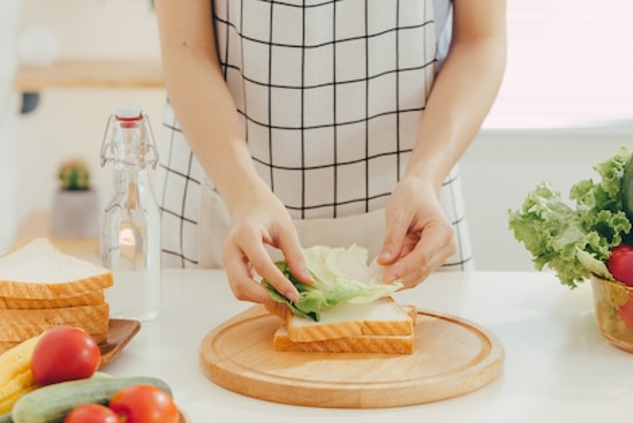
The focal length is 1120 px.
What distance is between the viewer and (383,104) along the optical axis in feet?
5.81

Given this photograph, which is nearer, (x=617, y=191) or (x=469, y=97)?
(x=617, y=191)

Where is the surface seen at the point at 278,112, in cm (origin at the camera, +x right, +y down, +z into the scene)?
(-6, -16, 177)

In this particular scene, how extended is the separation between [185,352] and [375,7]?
2.24 ft

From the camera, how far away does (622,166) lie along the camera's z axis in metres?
1.42

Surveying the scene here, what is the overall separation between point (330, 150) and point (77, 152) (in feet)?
5.96

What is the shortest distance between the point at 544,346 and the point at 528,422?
26 cm

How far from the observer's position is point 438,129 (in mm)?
1641

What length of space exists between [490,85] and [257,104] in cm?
37

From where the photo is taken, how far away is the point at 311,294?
51.0 inches

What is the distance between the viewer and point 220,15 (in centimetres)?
181

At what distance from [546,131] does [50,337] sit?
8.31 ft

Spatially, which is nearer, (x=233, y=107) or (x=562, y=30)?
(x=233, y=107)

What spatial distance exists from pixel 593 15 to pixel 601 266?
7.08 ft

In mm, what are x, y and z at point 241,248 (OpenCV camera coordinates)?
(-90, 45, 1346)

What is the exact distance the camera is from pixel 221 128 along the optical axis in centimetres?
163

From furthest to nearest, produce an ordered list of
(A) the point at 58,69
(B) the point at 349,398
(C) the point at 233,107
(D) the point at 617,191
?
(A) the point at 58,69 → (C) the point at 233,107 → (D) the point at 617,191 → (B) the point at 349,398

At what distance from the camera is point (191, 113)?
169cm

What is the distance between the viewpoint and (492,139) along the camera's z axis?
3.37 metres

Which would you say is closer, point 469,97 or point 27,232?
point 469,97

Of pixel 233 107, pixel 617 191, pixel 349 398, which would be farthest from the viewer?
pixel 233 107

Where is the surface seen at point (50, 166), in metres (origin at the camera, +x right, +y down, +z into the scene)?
(-0.82, -0.14, 3.44)

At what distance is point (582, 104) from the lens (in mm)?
3386
